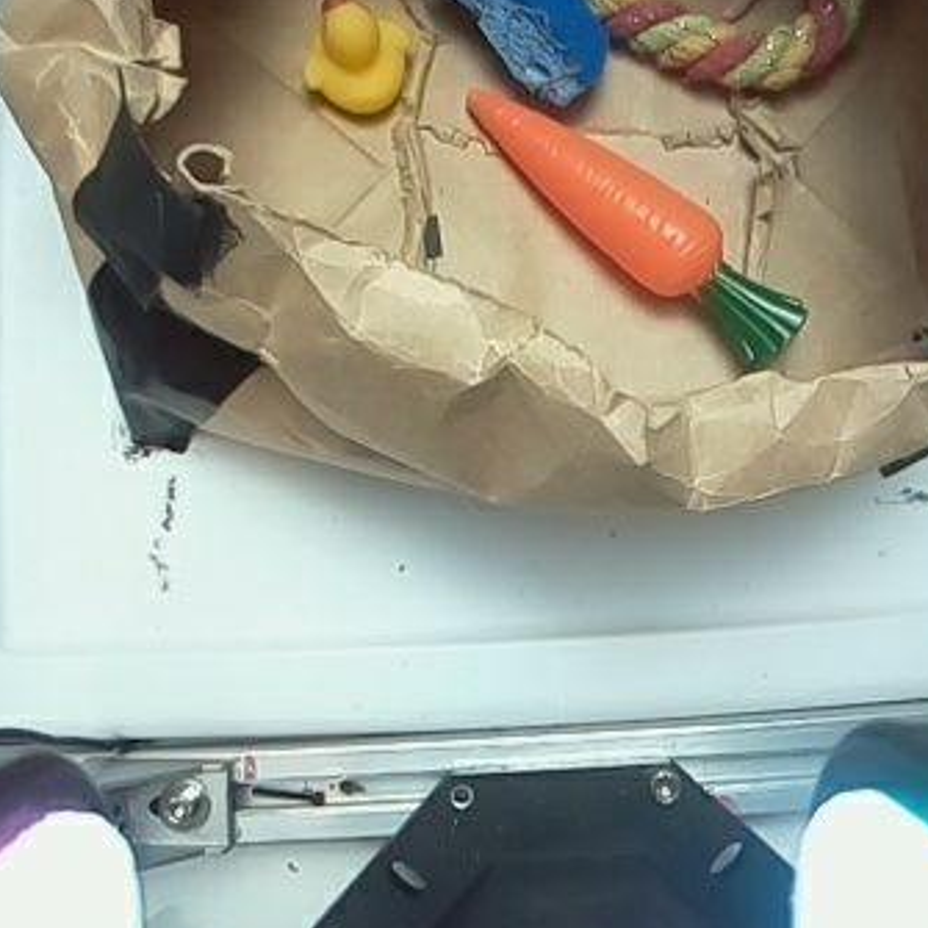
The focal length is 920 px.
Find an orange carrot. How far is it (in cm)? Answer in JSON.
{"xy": [610, 209], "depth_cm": 27.8}
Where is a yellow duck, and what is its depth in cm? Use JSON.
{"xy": [353, 56], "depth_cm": 28.1}
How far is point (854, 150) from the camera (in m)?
0.291
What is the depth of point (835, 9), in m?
0.273
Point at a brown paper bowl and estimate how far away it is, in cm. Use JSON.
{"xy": [427, 347], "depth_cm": 17.7}
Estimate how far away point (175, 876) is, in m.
0.284
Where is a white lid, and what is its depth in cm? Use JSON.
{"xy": [566, 583], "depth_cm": 28.5}
